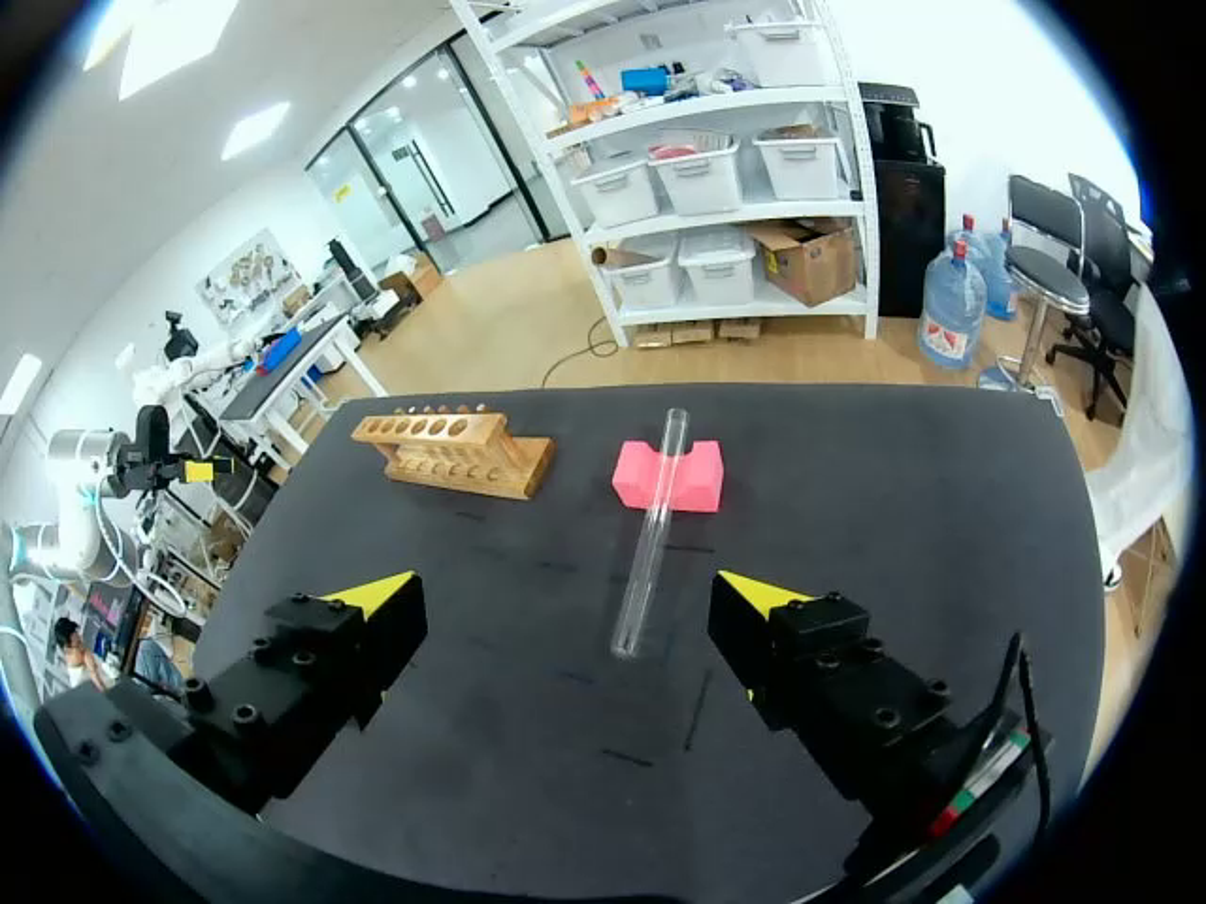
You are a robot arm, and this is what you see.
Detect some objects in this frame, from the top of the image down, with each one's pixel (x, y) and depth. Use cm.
- white plastic bin: [803, 162]; 90.0 cm
- white plastic bin: [707, 181]; 105.8 cm
- white plastic bin: [617, 189]; 122.7 cm
- white metal shelf: [760, 204]; 108.1 cm
- brown cardboard box: [813, 260]; 115.1 cm
- white plastic bin: [718, 266]; 134.1 cm
- brown cardboard box: [426, 277]; 378.7 cm
- white plastic bin: [658, 283]; 153.1 cm
- white metal shelf: [769, 300]; 138.9 cm
- wooden test tube rack: [462, 428]; 36.4 cm
- pink foam block: [700, 475]; 28.1 cm
- clear glass test tube: [639, 590]; 27.1 cm

